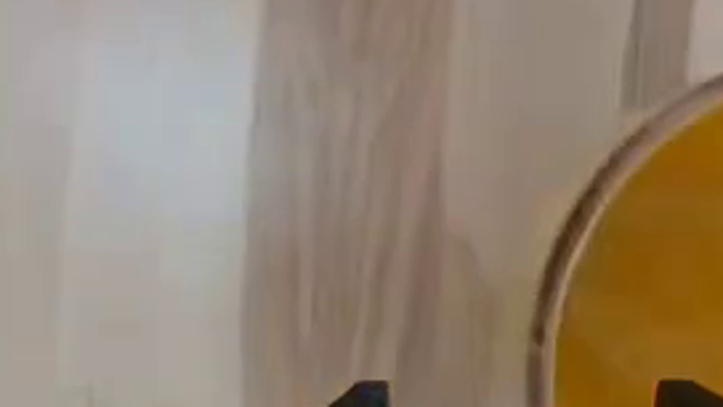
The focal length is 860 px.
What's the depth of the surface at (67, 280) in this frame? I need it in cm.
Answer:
23.1 cm.
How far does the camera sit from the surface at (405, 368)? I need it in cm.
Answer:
23.2 cm.
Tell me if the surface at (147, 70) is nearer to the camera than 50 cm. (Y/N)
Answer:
Y.
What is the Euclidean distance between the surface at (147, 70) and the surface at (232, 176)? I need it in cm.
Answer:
3.5 cm.
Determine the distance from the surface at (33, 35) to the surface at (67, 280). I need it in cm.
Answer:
6.4 cm.
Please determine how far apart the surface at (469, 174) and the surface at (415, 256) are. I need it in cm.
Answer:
2.7 cm.
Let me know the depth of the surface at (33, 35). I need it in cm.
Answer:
23.6 cm.
